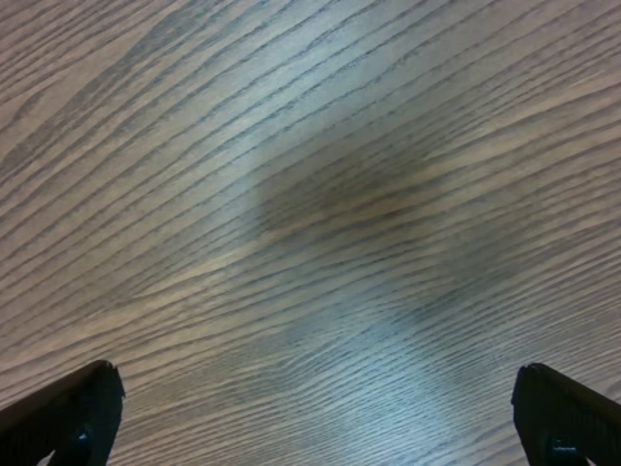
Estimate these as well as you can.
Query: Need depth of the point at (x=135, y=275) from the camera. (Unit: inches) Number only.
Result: 9.5
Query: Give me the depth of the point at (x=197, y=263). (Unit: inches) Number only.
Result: 9.3
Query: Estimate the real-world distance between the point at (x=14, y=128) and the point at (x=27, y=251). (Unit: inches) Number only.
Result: 2.7
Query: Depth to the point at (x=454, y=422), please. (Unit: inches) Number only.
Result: 9.8
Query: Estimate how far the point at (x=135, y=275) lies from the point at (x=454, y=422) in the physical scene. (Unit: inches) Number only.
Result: 8.2
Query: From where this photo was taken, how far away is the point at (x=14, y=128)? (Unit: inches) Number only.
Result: 8.9
